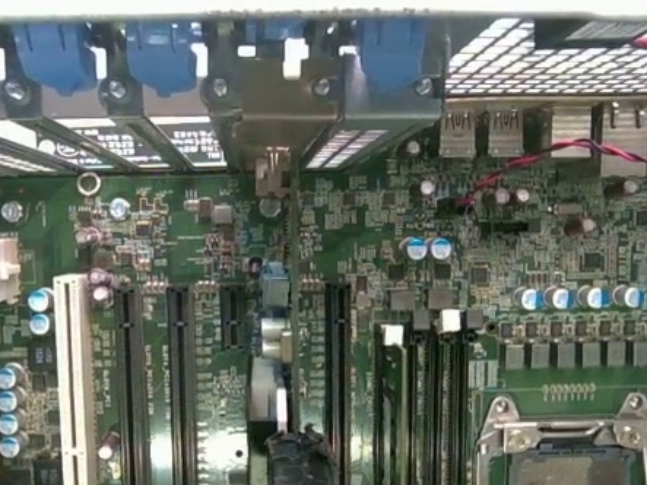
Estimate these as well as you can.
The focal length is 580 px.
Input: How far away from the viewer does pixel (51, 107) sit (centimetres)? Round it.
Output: Its depth is about 11 cm.
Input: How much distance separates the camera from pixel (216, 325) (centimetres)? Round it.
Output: That's 22 cm.
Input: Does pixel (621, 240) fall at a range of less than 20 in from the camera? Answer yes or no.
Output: Yes
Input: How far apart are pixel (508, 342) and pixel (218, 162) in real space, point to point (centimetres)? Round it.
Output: 14 cm
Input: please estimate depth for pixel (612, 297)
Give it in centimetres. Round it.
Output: The camera is 24 cm from pixel (612, 297).
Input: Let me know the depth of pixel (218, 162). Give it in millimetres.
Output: That's 210 mm.
